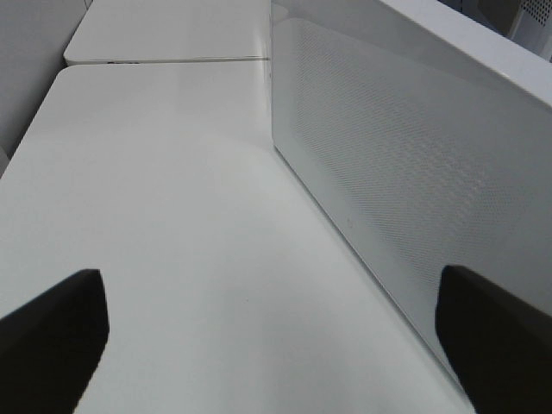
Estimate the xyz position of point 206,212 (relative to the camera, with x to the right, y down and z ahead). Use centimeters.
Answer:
(-6.7, 2.4, 41.7)

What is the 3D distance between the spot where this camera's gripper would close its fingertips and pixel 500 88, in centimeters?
14.3

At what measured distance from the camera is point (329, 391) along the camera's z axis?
0.987 feet

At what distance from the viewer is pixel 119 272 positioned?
37.5 cm

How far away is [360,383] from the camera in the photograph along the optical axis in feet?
0.996

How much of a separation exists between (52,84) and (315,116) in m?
0.446

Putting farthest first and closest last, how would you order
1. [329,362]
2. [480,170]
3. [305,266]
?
[305,266], [329,362], [480,170]

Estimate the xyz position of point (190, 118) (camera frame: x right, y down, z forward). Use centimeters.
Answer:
(-10.3, -8.5, 51.9)

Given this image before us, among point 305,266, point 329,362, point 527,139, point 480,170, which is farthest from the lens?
point 305,266

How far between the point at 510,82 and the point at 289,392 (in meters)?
0.240

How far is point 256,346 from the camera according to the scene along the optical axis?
32.5cm

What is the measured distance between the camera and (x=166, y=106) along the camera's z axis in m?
0.539

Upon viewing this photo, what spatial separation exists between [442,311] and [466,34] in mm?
149

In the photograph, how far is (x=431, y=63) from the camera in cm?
22.1

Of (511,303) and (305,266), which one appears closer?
(511,303)

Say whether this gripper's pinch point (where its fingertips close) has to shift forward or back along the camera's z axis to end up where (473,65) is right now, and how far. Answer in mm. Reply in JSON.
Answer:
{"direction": "forward", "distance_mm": 77}

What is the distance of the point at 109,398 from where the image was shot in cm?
30.4

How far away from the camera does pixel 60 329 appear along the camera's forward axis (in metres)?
0.096

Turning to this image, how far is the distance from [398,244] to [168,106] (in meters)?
0.349

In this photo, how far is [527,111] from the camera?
0.595 feet

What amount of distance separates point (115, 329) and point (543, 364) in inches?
12.76

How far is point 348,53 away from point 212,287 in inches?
8.48

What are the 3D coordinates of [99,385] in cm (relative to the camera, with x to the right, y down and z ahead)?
(-12.6, 14.2, 31.1)

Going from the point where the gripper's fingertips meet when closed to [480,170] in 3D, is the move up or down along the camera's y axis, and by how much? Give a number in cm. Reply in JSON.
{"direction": "up", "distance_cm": 4.1}

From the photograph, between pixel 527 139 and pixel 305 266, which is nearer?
pixel 527 139

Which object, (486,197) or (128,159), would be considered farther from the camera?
(128,159)

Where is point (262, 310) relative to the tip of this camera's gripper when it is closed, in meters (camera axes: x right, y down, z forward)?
(-0.009, 0.067, 0.223)
